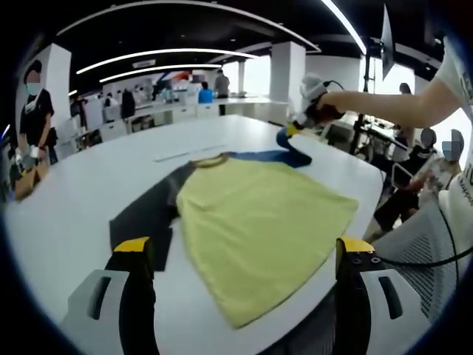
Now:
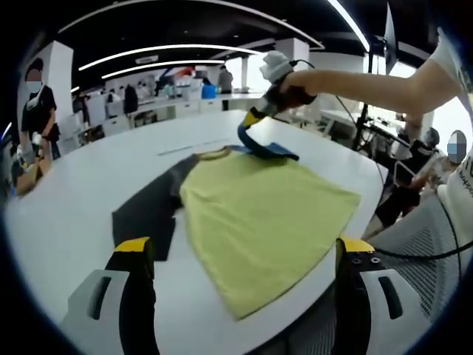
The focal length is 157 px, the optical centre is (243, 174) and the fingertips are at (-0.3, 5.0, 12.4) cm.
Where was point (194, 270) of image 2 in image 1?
[192, 280]
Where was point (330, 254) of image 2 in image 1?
[329, 260]
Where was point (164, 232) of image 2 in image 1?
[161, 242]
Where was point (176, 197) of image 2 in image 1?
[172, 206]
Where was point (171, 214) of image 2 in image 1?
[168, 224]
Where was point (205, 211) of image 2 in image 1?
[202, 221]
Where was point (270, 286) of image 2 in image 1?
[268, 296]
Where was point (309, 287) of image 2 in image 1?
[307, 295]
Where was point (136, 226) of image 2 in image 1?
[133, 235]
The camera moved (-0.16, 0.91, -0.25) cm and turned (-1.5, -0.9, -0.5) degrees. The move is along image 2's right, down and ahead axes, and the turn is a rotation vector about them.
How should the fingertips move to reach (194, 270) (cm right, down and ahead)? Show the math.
Match in image 1: (192, 280)
Lens distortion: too large to triangulate
Depth by eye ≈ 18.0 cm
Right of the camera ≈ -6.7 cm
Down from the camera ≈ 13.3 cm
From the fingertips = (right, down, depth) - fingertips = (-6.7, 13.3, 18.0) - (-0.3, 5.0, 12.4) = (-6.4, 8.3, 5.6) cm
Between the fingers? no
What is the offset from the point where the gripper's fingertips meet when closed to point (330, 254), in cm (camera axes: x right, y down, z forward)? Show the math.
Match in image 1: (329, 260)
Lens distortion: too large to triangulate
Depth by eye ≈ 19.9 cm
Right of the camera ≈ 14.0 cm
Down from the camera ≈ 12.8 cm
From the fingertips = (right, down, depth) - fingertips = (14.0, 12.8, 19.9) - (-0.3, 5.0, 12.4) = (14.3, 7.8, 7.5) cm
Between the fingers? no
